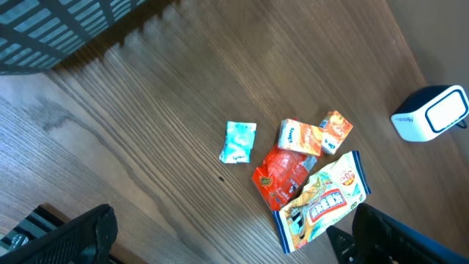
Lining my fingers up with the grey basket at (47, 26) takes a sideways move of 162 mm left.
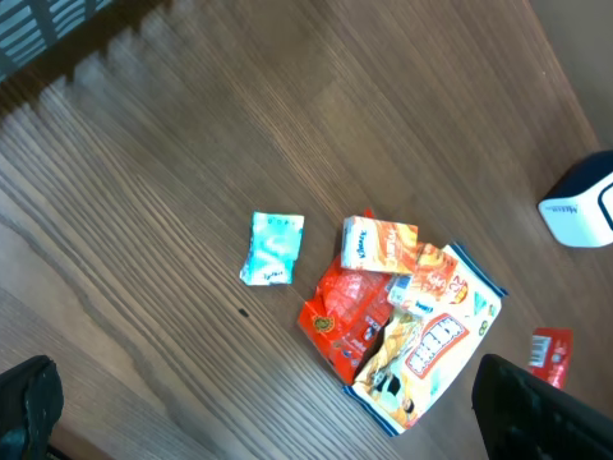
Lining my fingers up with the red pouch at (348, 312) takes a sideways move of 84 mm right.
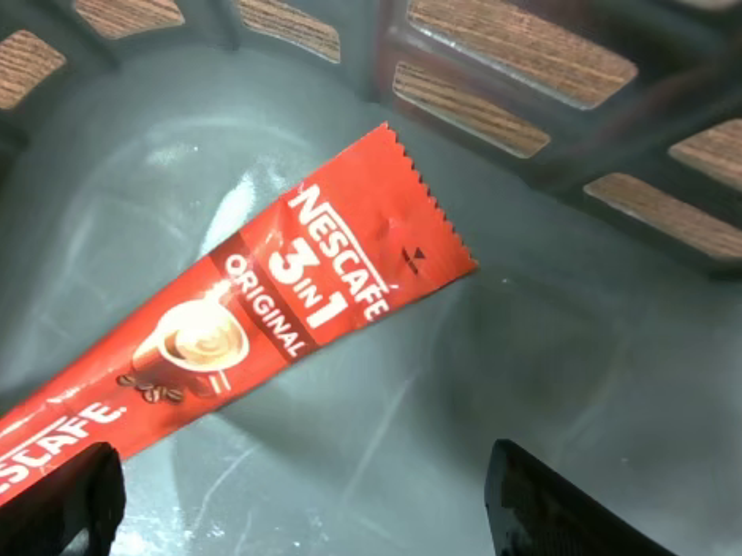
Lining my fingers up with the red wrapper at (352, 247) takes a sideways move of 12 mm right.
